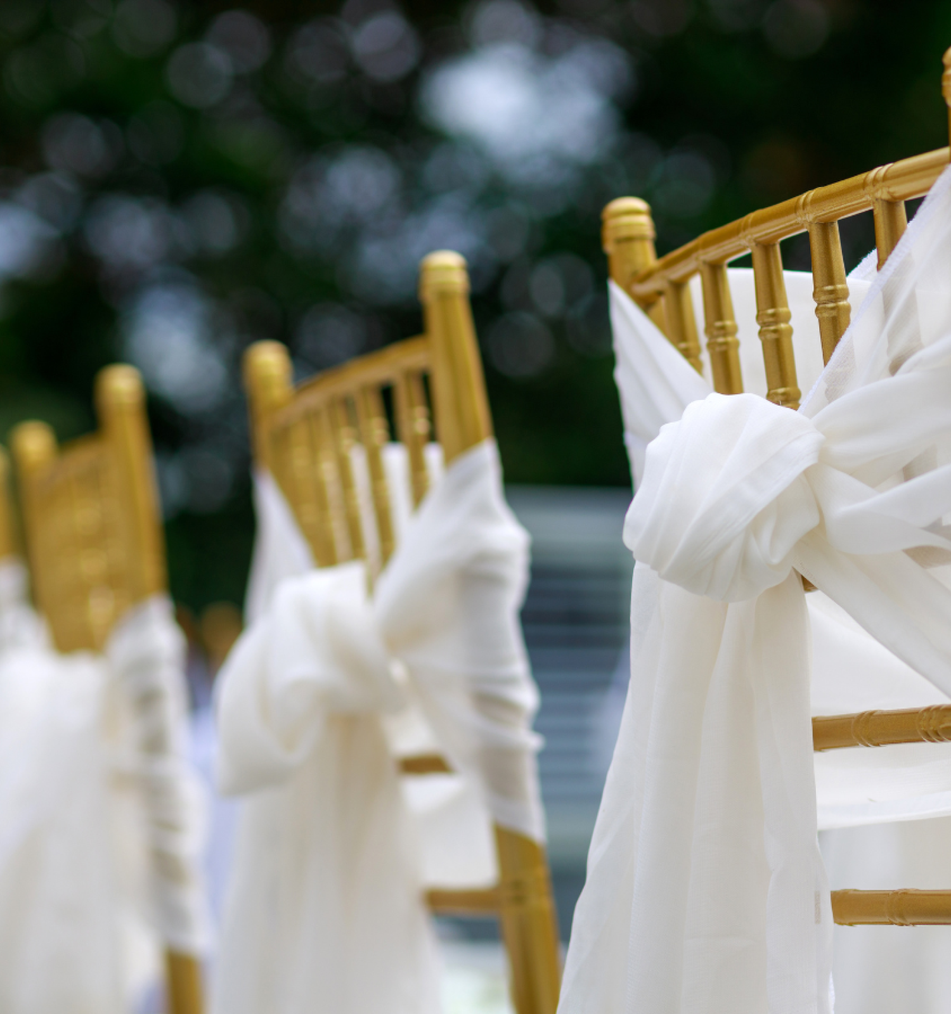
Q: The fabric knot at column 303, row 675 or the chair back rail at column 766, row 267: which one is nearer the camera?
(A) the chair back rail
(B) the fabric knot
A: A
Q: Is the fabric knot at column 303, row 675 small enough across to fit a 0.06m opening?
(A) No
(B) Yes
A: A
Q: Length of the fabric knot at column 303, row 675?
(A) 0.4m
(B) 0.2m
A: B
